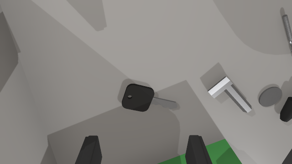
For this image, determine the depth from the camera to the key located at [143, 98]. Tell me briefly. The key located at [143, 98] sits about 6.5 in away.
